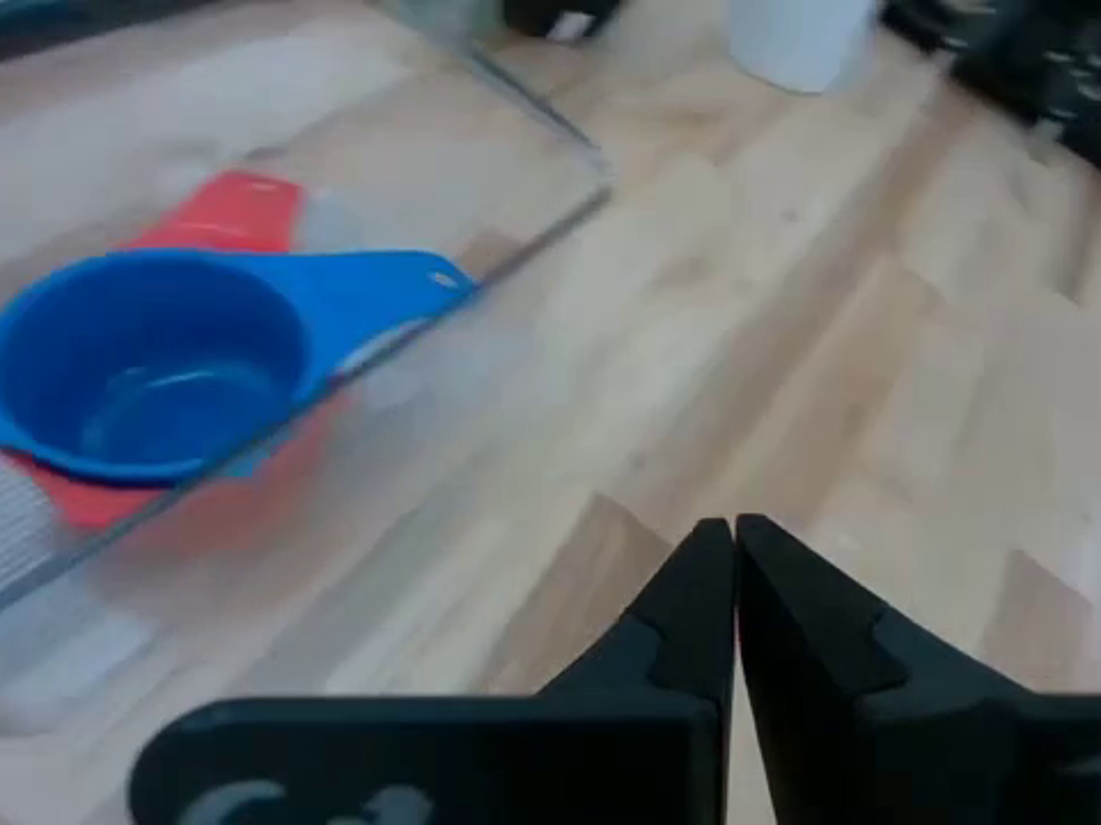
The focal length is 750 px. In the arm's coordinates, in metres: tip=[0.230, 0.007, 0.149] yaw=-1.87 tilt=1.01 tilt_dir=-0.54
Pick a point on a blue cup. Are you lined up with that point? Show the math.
Blue cup: at (164, 347)
Spot straight below the gripper: (515, 761)
Gap right in the picture ≈ -0.136 m
Gap up in the picture ≈ 0.115 m
Picture right, in the arm's axes = (cos(yaw), sin(yaw)) = (cos(-1.87), sin(-1.87)) = (-0.295, -0.956)
Picture up, in the arm's axes = (-sin(yaw), cos(yaw)) = (0.956, -0.295)
Move = gap right × picture right + gap up × picture up = -0.136 × (-0.295, -0.956) + 0.115 × (0.956, -0.295) = (0.150, 0.096) m
Target = tip + move = (0.230, 0.007) + (0.150, 0.096) = (0.380, 0.103) m
Length of the move = √(0.150² + 0.096²) = 0.178 m
Lined up (within 0.02 m)? 0.178 ≥ 0.02, so no
